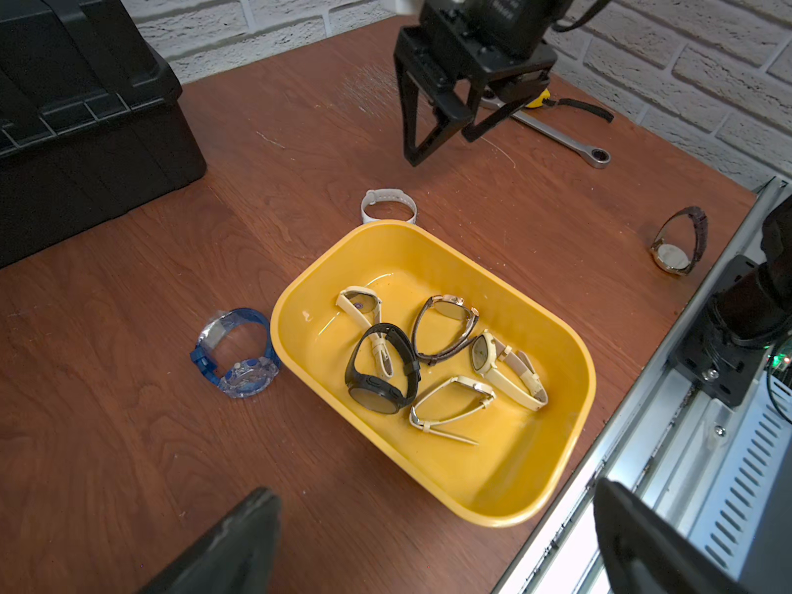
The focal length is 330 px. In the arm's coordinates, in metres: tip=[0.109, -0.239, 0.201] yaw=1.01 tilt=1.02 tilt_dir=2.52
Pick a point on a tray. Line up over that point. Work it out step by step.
Tray: at (492, 481)
Where the gripper would land: (418, 509)
Error right in the image ≈ 0.059 m
Error up in the image ≈ 0.019 m
Image right, in the arm's axes = (cos(yaw), sin(yaw)) = (cos(1.01), sin(1.01)) = (0.532, 0.847)
Image up, in the arm's axes = (-sin(yaw), cos(yaw)) = (-0.847, 0.532)
Move = error right × image right + error up × image up = 0.059 × (0.532, 0.847) + 0.019 × (-0.847, 0.532) = (0.015, 0.060) m
Goal = tip + move = (0.109, -0.239) + (0.015, 0.060) = (0.124, -0.179) m
Length of the move = √(0.015² + 0.060²) = 0.062 m
Lined up before moving (within 0.02 m)? 0.062 ≥ 0.02, so no
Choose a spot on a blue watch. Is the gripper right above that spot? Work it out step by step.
Blue watch: at (251, 374)
Where the gripper would land: (418, 509)
Error right in the image ≈ -0.141 m
Error up in the image ≈ 0.090 m
Image right, in the arm's axes = (cos(yaw), sin(yaw)) = (cos(1.01), sin(1.01)) = (0.532, 0.847)
Image up, in the arm's axes = (-sin(yaw), cos(yaw)) = (-0.847, 0.532)
Move = error right × image right + error up × image up = -0.141 × (0.532, 0.847) + 0.090 × (-0.847, 0.532) = (-0.151, -0.072) m
Goal = tip + move = (0.109, -0.239) + (-0.151, -0.072) = (-0.042, -0.311) m
Length of the move = √((-0.151)² + (-0.072)²) = 0.167 m
Lined up (within 0.02 m)? 0.167 ≥ 0.02, so no
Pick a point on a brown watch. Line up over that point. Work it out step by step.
Brown watch: at (670, 256)
Where the gripper would land: (418, 509)
Error right in the image ≈ 0.296 m
Error up in the image ≈ 0.249 m
Image right, in the arm's axes = (cos(yaw), sin(yaw)) = (cos(1.01), sin(1.01)) = (0.532, 0.847)
Image up, in the arm's axes = (-sin(yaw), cos(yaw)) = (-0.847, 0.532)
Move = error right × image right + error up × image up = 0.296 × (0.532, 0.847) + 0.249 × (-0.847, 0.532) = (-0.053, 0.383) m
Goal = tip + move = (0.109, -0.239) + (-0.053, 0.383) = (0.056, 0.144) m
Length of the move = √((-0.053)² + 0.383²) = 0.387 m
Lined up before moving (within 0.02 m)? 0.387 ≥ 0.02, so no
